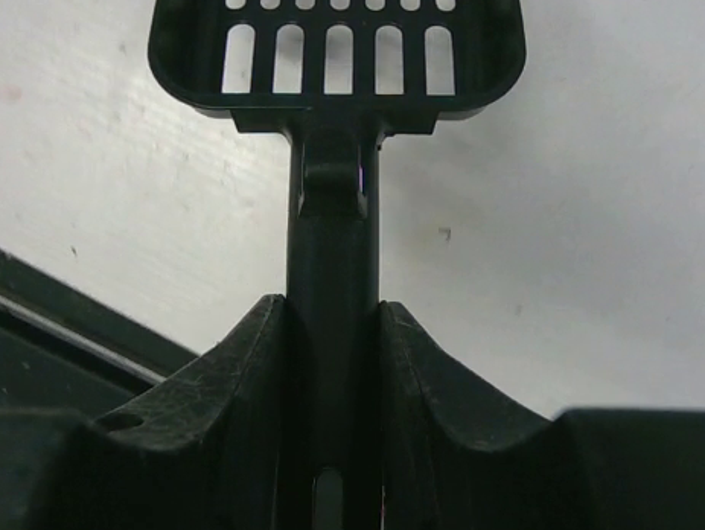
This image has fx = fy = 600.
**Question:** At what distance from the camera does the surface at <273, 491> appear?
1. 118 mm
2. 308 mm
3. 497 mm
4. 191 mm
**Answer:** 1

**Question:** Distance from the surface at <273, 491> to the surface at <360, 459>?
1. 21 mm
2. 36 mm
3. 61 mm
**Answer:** 1

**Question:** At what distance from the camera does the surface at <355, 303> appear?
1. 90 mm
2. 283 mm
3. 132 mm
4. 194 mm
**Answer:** 3

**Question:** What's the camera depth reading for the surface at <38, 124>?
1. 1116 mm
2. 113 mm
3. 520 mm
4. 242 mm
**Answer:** 4

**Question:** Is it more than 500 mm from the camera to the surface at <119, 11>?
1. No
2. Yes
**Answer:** 1

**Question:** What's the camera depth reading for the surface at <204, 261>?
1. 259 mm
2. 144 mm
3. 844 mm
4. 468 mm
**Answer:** 1

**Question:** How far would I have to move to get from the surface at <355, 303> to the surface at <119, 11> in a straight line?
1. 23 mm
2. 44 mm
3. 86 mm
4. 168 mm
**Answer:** 4

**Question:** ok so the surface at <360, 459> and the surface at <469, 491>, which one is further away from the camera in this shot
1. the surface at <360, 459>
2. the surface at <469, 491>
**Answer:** 1

